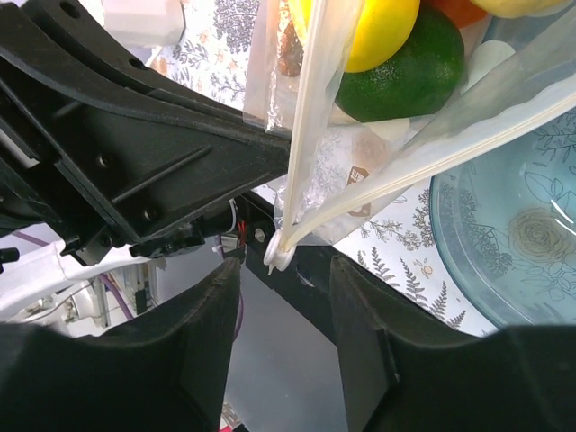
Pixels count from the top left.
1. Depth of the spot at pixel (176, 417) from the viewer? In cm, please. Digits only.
7.0
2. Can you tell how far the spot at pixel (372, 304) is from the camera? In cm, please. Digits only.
9.2
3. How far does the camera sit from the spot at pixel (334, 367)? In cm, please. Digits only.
43.9
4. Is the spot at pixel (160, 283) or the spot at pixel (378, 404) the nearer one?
spot at pixel (378, 404)
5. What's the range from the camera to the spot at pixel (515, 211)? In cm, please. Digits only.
24.4
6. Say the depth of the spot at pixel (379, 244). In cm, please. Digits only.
34.0
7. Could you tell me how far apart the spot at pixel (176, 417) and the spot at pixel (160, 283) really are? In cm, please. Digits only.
87.7
